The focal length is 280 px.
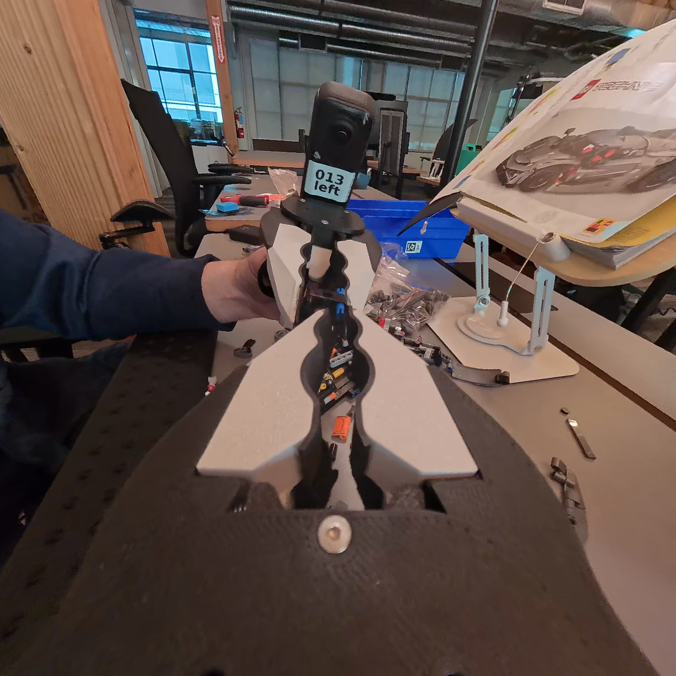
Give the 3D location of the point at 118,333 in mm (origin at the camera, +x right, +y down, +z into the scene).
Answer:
(-259, -6, 334)

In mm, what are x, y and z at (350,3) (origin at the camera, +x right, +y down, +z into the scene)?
(196, -5089, 4318)

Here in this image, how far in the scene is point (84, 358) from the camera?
447 mm

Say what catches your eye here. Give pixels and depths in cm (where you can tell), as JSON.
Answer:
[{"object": "instruction booklet", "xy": [570, 153], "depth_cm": 31.6}, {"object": "white stand", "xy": [505, 329]}, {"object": "blue pin", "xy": [340, 309]}]

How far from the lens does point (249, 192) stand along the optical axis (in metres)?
1.199

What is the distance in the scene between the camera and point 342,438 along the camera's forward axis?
0.279m

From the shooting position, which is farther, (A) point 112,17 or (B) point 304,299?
(A) point 112,17

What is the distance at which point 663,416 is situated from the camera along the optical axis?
33.4 cm

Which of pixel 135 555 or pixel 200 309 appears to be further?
pixel 200 309

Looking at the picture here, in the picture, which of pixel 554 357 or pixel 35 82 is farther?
pixel 35 82

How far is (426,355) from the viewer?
376mm

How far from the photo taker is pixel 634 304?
164.0 cm

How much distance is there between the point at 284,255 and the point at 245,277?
0.114 meters

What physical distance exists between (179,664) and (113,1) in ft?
21.936

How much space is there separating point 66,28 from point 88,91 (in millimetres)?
82

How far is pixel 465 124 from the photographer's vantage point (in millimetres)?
1026

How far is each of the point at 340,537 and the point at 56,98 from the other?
0.853 m

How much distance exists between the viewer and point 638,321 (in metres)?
1.621
